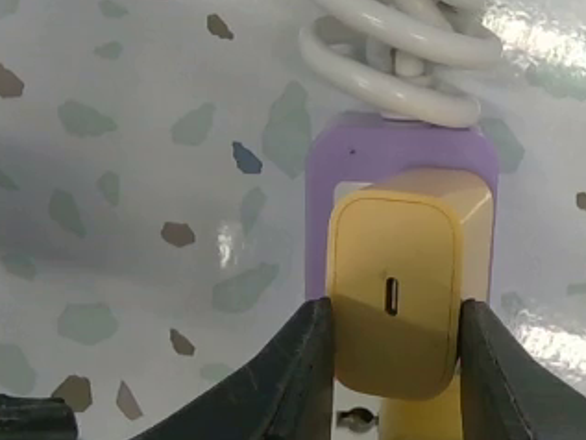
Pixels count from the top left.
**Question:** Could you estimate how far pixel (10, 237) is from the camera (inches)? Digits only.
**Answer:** 9.4

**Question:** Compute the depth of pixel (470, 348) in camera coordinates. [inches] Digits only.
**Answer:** 4.8

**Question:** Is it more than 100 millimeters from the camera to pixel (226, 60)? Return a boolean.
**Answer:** True

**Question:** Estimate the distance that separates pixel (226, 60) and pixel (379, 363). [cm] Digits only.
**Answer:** 10.8

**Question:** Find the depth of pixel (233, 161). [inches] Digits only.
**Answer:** 8.6

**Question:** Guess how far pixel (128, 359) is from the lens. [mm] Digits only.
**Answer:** 240

